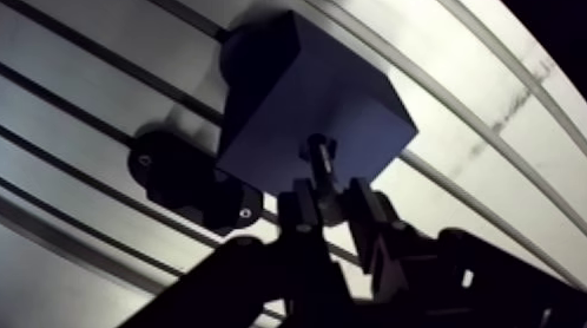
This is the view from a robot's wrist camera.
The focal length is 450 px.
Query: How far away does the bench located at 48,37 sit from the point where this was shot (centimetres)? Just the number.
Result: 25.0
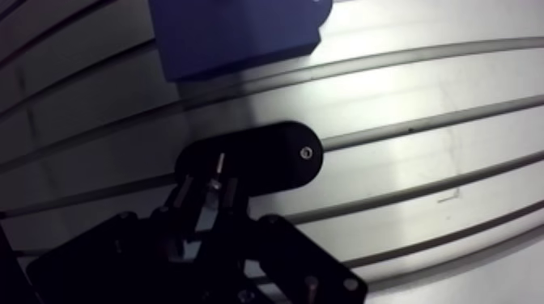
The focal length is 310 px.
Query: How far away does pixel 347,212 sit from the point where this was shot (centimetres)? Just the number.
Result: 22.6
